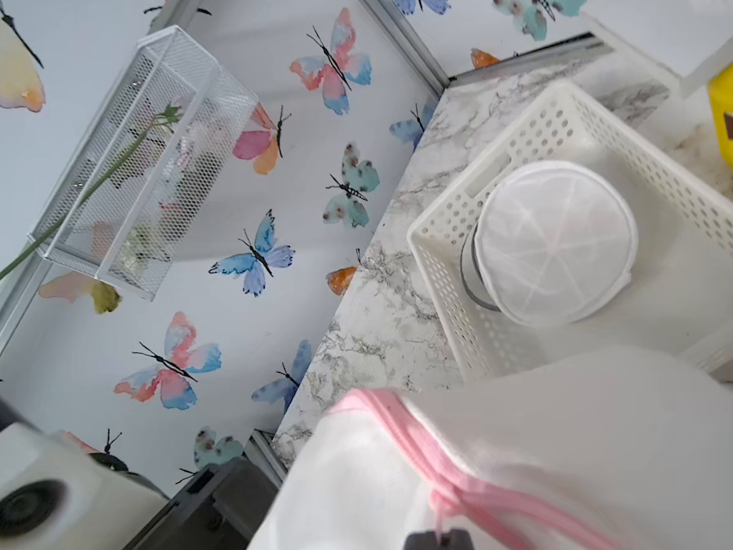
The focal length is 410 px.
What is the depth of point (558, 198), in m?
0.414
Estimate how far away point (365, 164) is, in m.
0.795
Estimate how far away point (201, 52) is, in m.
0.442
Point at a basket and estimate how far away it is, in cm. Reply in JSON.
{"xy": [162, 185], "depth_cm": 45.7}
